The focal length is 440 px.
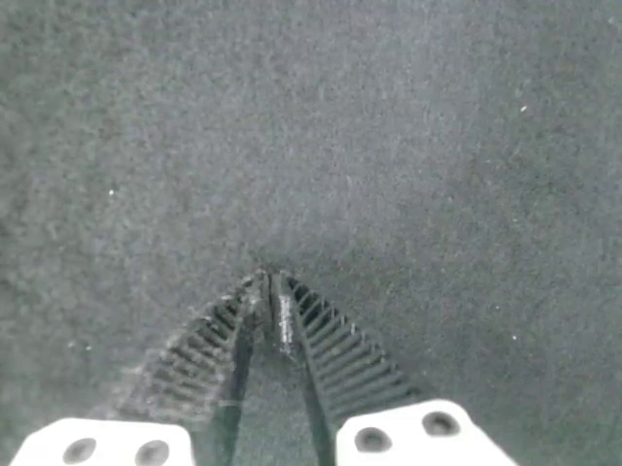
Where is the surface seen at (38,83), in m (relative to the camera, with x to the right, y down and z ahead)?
(-0.068, -0.036, 0.112)

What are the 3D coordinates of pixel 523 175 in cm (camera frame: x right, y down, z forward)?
(6.4, -1.5, 13.1)

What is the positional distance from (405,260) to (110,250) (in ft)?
0.270

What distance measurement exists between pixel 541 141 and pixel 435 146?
0.107ft

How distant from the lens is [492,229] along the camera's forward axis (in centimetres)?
13.2

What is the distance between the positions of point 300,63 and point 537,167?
7.6 centimetres

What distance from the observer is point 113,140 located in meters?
0.116

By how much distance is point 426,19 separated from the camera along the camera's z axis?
12.3 centimetres

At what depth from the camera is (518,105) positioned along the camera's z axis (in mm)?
129

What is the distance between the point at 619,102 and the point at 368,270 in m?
0.091

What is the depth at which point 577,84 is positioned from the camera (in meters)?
0.131

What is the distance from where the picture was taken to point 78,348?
11.9cm

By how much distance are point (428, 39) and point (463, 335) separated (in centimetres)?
8.7

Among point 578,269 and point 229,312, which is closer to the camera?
point 229,312

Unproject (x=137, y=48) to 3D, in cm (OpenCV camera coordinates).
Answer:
(-4.3, -4.6, 11.5)

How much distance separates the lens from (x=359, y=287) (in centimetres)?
12.8

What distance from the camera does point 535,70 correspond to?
129 mm

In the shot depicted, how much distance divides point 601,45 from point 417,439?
127 millimetres

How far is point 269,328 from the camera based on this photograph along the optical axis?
0.122 m
